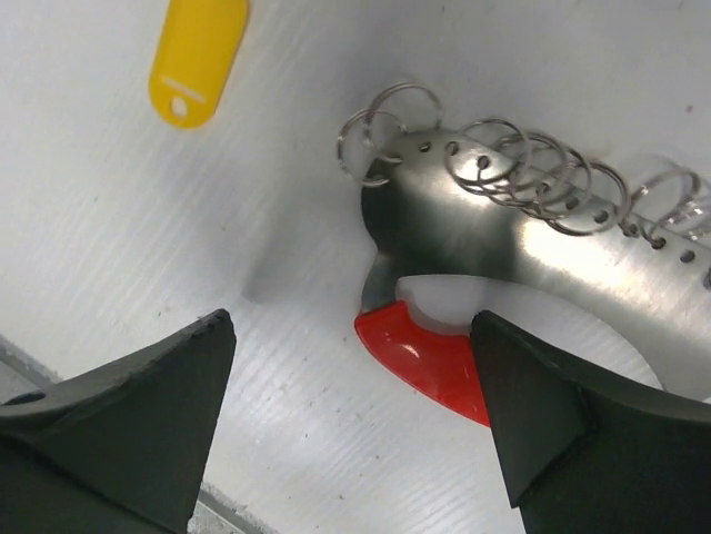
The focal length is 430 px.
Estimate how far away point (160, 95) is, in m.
0.13
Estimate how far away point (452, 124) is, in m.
0.13
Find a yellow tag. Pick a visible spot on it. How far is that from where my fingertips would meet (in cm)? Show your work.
Where the fingertips would meet: pixel (352, 321), depth: about 14.9 cm
Yellow tag: pixel (203, 30), depth: about 12.3 cm
Ahead = object depth - fingertip depth = 12.3 - 14.9 = -2.6 cm
Right of the fingertips: about -4.3 cm
Down from the fingertips: about -8.6 cm
Total distance = sqrt(ahead^2 + right^2 + down^2) = sqrt((-2.6)^2 + (-4.3)^2 + (-8.6)^2) = 10.0 cm
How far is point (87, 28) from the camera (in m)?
0.13
